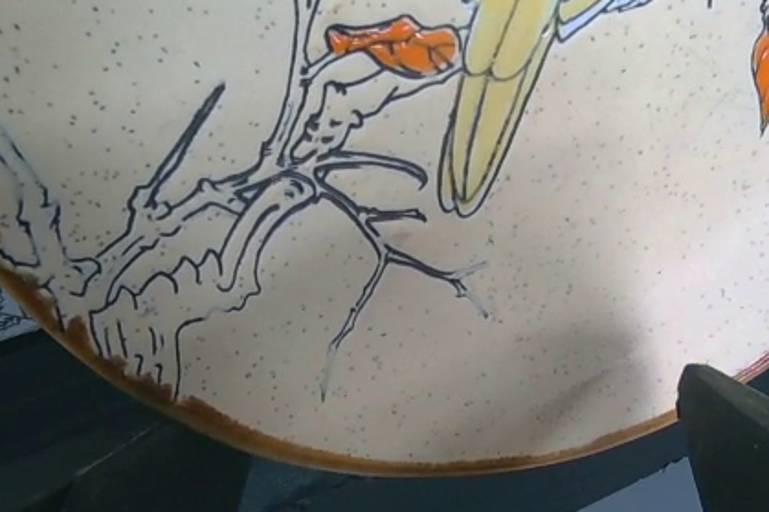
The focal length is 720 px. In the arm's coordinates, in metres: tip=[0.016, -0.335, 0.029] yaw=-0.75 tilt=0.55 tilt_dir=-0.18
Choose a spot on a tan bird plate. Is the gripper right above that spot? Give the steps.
Tan bird plate: pixel (388, 158)
Spot straight below the gripper: (467, 381)
Error right in the image: about -0.013 m
Error up in the image: about 0.052 m
Image right, in the arm's axes = (cos(yaw), sin(yaw)) = (cos(-0.75), sin(-0.75)) = (0.732, -0.682)
Image up, in the arm's axes = (-sin(yaw), cos(yaw)) = (0.682, 0.732)
Move = error right * image right + error up * image up = -0.013 * (0.732, -0.682) + 0.052 * (0.682, 0.732) = (0.026, 0.047) m
Target = tip + move = (0.016, -0.335) + (0.026, 0.047) = (0.042, -0.288) m
Length of the move = sqrt(0.026^2 + 0.047^2) = 0.054 m
Lined up (within 0.02 m)? 0.054 >= 0.02, so no
